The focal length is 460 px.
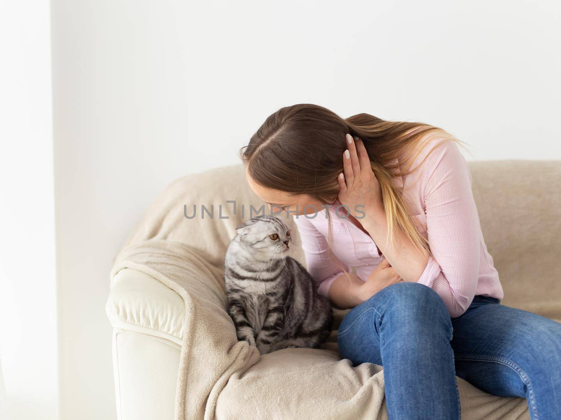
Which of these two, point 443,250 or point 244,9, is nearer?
point 443,250

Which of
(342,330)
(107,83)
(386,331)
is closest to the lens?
(386,331)

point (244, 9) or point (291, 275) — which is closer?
point (291, 275)

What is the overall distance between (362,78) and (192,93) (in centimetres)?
76

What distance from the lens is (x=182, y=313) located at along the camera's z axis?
119 cm

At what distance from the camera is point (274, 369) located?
119 centimetres

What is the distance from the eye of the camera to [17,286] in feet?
5.85

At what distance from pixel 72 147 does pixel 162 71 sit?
1.58 ft

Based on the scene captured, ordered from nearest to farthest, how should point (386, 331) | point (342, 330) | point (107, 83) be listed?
point (386, 331) → point (342, 330) → point (107, 83)

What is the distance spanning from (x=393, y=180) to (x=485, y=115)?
3.77 ft

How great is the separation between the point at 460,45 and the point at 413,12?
263 mm

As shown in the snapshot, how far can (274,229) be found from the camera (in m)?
1.45

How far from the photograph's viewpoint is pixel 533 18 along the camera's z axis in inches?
82.3

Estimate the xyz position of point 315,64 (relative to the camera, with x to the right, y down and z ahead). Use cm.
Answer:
(15, -64, 205)

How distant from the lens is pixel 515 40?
2.10 metres

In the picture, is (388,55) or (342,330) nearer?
(342,330)

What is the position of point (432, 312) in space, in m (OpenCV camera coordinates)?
(0.34, 0.23, 1.06)

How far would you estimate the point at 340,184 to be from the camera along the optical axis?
121cm

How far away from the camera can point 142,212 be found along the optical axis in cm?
202

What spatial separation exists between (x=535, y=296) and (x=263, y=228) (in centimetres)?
113

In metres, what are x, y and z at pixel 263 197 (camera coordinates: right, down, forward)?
(-0.04, -0.03, 1.23)

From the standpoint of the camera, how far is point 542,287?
181 cm

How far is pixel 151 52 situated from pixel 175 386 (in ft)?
4.50
